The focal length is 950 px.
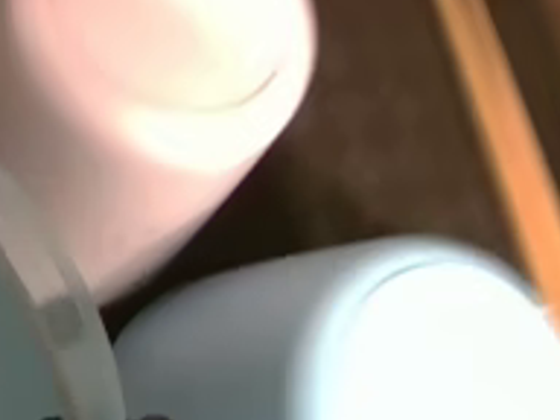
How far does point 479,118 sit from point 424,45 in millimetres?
28

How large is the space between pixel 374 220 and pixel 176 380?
10.0cm

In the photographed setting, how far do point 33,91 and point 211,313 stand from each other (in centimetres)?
6.0

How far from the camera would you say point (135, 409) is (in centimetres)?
19.8

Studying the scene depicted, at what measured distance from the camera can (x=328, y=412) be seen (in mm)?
153

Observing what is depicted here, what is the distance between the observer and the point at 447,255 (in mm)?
170

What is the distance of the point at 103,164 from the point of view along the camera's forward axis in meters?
0.158

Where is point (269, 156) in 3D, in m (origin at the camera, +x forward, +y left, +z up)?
(0.260, 0.004, 0.015)

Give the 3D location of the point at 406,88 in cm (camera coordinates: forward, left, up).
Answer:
(28.8, -3.6, 3.6)

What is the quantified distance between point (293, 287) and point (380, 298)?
0.052ft

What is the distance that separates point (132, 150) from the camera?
155mm

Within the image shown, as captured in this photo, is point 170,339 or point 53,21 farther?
point 170,339

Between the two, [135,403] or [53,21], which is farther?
[135,403]

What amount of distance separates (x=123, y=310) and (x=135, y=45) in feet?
0.297

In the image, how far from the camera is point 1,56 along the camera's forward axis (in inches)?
6.07

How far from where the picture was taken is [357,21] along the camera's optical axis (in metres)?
0.287

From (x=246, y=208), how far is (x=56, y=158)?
97 millimetres

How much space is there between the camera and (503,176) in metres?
0.285

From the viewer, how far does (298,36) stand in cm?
17.0

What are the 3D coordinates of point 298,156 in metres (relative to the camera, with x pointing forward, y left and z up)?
(0.265, -0.004, 0.015)
